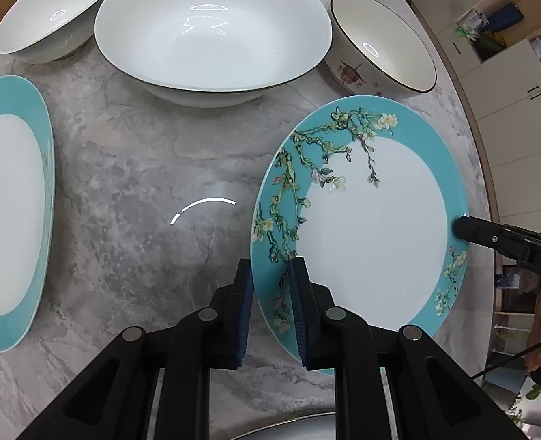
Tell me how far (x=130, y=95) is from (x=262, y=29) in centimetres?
11.5

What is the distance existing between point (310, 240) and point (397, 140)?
103 millimetres

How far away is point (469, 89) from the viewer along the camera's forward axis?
5.229 feet

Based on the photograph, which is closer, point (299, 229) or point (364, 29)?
point (299, 229)

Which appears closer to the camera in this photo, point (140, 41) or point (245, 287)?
point (245, 287)

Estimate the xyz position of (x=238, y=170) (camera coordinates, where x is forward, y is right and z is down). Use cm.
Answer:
(17.1, -2.2, -3.4)

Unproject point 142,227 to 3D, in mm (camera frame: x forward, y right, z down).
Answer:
(150, -84, 6)

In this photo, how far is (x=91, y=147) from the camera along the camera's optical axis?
0.458 ft

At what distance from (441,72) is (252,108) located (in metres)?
0.275

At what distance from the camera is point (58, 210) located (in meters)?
0.130

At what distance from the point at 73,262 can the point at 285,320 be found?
0.146 meters

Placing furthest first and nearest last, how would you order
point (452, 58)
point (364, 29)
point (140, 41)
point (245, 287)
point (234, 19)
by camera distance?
point (452, 58), point (364, 29), point (234, 19), point (140, 41), point (245, 287)

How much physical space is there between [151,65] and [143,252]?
125mm

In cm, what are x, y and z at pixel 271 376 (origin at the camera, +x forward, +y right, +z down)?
(16.8, 0.0, 12.2)

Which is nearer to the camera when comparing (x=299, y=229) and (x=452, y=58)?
(x=299, y=229)

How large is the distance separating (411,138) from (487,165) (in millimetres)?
2364

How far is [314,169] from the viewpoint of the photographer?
142 millimetres

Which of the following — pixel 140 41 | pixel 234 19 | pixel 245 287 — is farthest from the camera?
pixel 234 19

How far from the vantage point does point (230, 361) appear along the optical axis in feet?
0.222

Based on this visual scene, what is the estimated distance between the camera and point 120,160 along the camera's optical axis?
0.481 feet

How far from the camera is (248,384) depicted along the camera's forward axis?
0.533ft

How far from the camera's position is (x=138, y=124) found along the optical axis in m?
0.151

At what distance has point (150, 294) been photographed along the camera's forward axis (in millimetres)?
148
